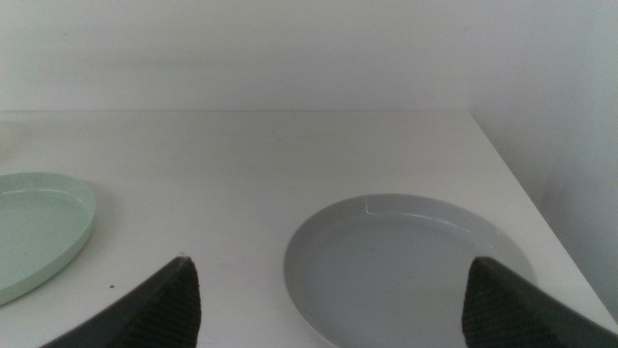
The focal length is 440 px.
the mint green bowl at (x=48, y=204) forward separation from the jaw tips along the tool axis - 11.2 in
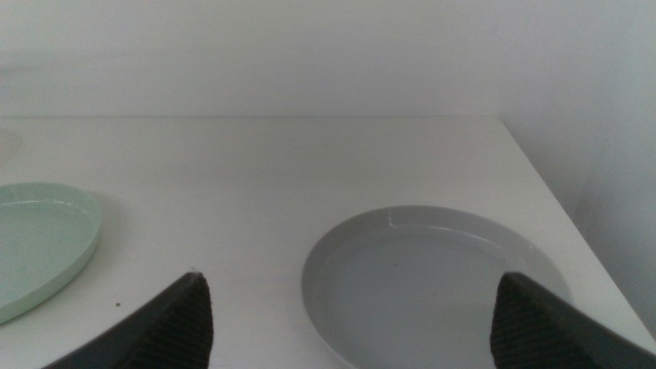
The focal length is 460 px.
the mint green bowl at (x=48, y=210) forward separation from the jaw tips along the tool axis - 11.6 in
